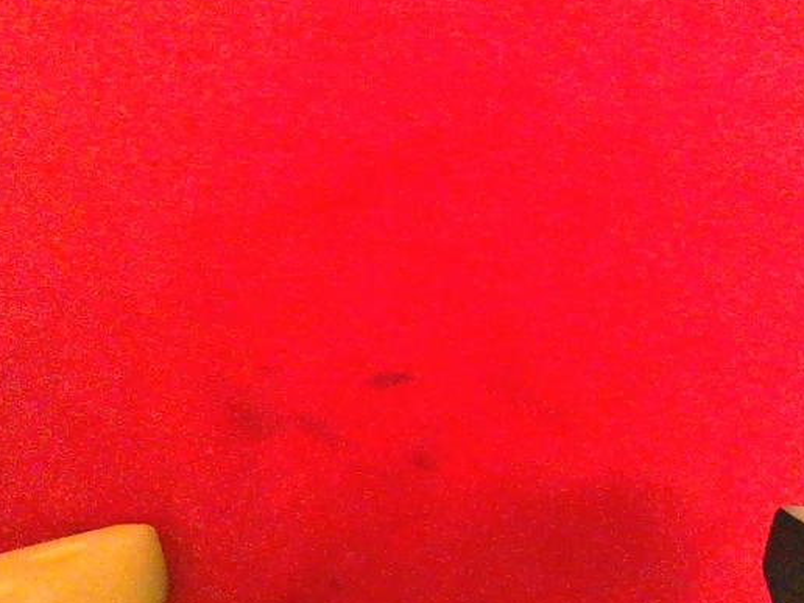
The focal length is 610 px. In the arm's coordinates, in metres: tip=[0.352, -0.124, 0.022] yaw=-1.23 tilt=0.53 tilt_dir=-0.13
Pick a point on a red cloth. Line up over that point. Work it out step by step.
Red cloth: at (449, 281)
Going straight down, the gripper lands at: (443, 516)
Offset right in the image ≈ 0.002 m
Offset up in the image ≈ 0.041 m
Image right, in the arm's axes = (cos(yaw), sin(yaw)) = (cos(-1.23), sin(-1.23)) = (0.334, -0.942)
Image up, in the arm's axes = (-sin(yaw), cos(yaw)) = (0.942, 0.334)
Move = offset right × image right + offset up × image up = 0.002 × (0.334, -0.942) + 0.041 × (0.942, 0.334) = (0.039, 0.012) m
Target = tip + move = (0.352, -0.124) + (0.039, 0.012) = (0.391, -0.112) m
Length of the move = √(0.039² + 0.012²) = 0.041 m
Lined up to begin with (within 0.02 m)? 0.041 ≥ 0.02, so no
